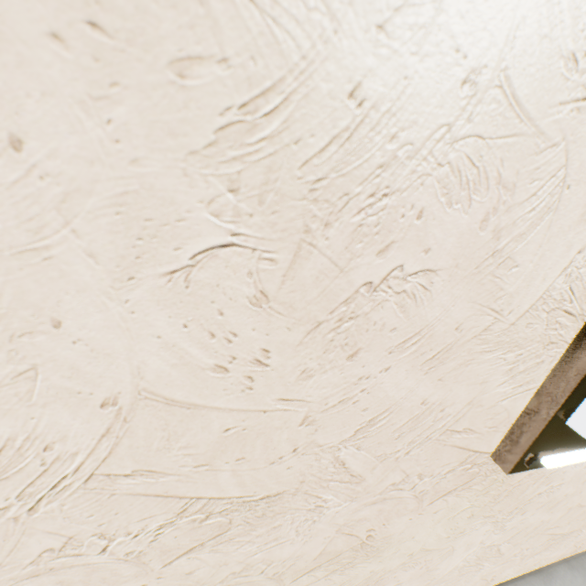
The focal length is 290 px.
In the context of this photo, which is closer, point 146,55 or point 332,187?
point 146,55

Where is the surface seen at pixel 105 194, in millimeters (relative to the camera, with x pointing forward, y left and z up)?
(292, 187, 98)

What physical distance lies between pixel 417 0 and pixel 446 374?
573 millimetres

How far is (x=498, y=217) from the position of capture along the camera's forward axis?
0.44 m

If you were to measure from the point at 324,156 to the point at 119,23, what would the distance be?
0.21m

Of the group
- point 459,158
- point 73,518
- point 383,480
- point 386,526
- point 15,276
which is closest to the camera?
point 15,276

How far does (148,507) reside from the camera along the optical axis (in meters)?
0.53

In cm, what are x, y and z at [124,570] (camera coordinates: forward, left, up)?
(59, 34, -56)

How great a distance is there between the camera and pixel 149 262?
33 centimetres

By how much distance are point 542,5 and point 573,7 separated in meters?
0.05

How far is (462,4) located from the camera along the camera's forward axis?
0.30m

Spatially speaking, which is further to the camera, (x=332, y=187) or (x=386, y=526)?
(x=386, y=526)

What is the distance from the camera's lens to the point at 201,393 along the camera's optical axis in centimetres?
44

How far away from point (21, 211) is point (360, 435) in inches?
24.9

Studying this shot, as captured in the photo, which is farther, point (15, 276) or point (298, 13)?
point (15, 276)

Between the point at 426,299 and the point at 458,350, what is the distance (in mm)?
163

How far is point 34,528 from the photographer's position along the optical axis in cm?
47

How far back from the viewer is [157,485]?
506mm

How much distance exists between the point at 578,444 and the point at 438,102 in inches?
39.9

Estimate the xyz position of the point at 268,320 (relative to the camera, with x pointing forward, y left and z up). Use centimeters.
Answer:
(41, 3, -4)

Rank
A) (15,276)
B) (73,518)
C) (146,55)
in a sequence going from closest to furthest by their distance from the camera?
(146,55), (15,276), (73,518)

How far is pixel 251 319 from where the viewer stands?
0.40 meters

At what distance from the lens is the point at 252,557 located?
712 millimetres
